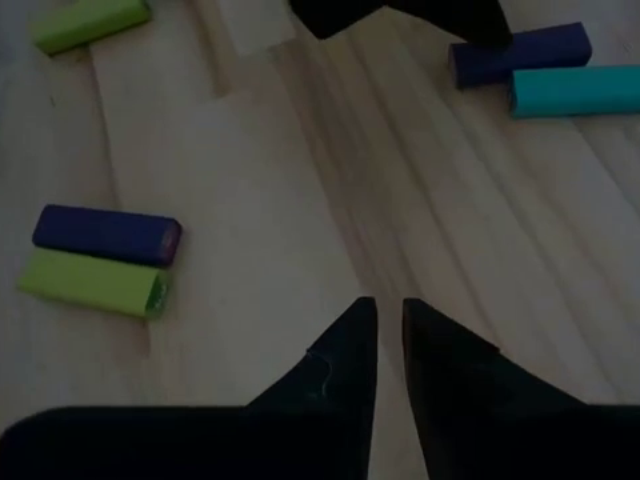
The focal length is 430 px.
Could you tell me the width of the yellow-green block at (103, 284)?
(A) 12 millimetres (B) 24 millimetres
Answer:
(B)
How long is the yellow-green block at (103, 284) physically?
(A) 77 millimetres (B) 36 millimetres (C) 52 millimetres
Answer:
(A)
Compute the norm of the vector from the yellow-green block at (103, 284) to the teal oblong plastic block at (587, 91).
(A) 569 millimetres (B) 271 millimetres (C) 129 millimetres
Answer:
(B)
